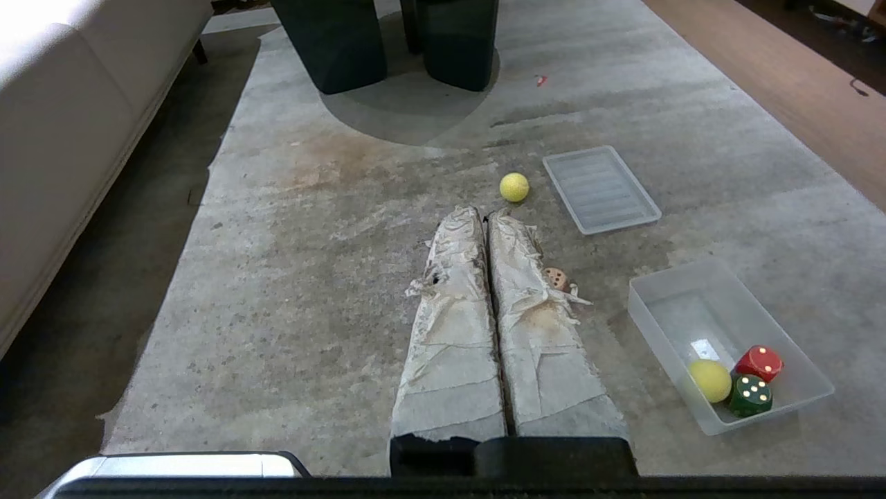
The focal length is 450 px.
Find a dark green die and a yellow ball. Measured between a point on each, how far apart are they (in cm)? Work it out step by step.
Dark green die: at (752, 394), depth ≈ 64.4 cm
Yellow ball: at (709, 373), depth ≈ 66.8 cm
Offset across the image ≈ 5.5 cm
Depth offset = 66.8 − 64.4 = 2.4 cm
Total distance = √(offset across the image² + depth offset²) = √(5.5² + 2.4²) = 6.0 cm
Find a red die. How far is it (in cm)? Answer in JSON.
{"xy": [761, 362], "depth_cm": 67.3}
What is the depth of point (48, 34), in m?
0.924
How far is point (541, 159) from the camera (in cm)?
112.4
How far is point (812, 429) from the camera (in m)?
0.654
